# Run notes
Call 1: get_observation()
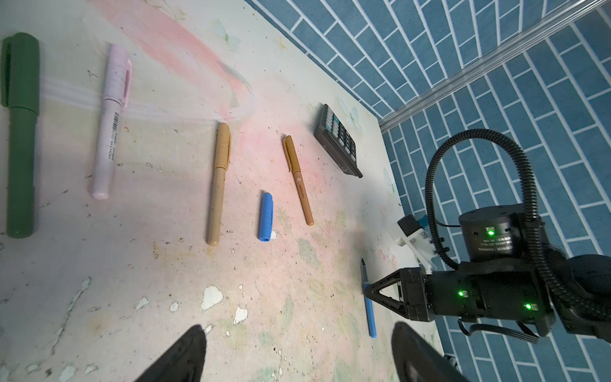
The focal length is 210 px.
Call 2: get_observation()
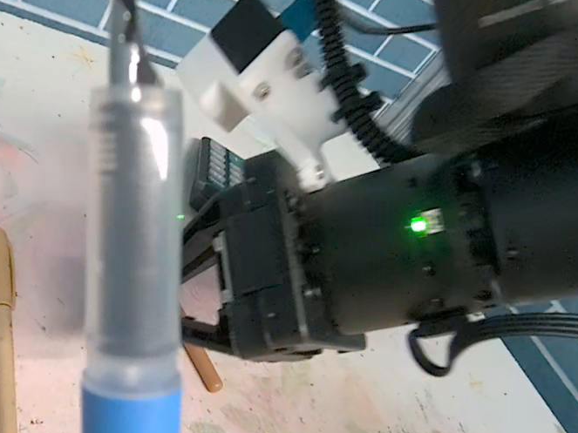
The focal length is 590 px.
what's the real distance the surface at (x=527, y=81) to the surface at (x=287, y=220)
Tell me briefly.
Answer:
That's roughly 0.073 m.
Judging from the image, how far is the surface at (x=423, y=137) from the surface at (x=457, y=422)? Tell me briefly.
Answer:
The distance is about 0.441 m.
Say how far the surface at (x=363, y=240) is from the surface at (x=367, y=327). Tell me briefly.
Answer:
roughly 0.031 m
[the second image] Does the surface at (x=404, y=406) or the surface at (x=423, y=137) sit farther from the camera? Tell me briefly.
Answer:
The surface at (x=404, y=406) sits farther back.
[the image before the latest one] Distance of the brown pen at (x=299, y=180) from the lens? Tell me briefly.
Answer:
Roughly 0.333 m.
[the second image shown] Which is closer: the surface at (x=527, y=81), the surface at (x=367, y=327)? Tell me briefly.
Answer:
The surface at (x=527, y=81), by the look of it.
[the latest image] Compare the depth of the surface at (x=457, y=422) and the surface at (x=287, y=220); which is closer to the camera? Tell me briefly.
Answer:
The surface at (x=287, y=220) is closer to the camera.
